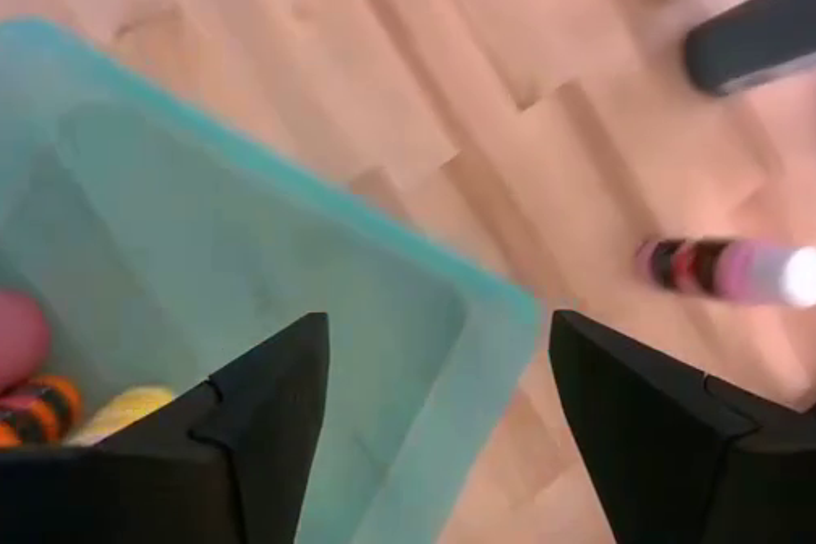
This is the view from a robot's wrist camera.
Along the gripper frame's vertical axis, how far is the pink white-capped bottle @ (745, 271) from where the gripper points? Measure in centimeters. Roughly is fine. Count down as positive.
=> 4
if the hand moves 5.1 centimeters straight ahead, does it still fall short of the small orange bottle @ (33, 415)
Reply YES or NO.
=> YES
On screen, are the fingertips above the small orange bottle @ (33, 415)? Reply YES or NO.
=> YES
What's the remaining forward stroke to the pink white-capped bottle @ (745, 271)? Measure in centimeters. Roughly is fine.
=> 13
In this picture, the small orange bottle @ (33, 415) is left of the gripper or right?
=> left
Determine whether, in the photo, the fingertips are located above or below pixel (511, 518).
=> above
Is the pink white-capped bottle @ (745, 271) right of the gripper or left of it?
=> right
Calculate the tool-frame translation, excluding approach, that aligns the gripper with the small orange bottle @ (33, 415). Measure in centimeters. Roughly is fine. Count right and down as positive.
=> (-16, 8)
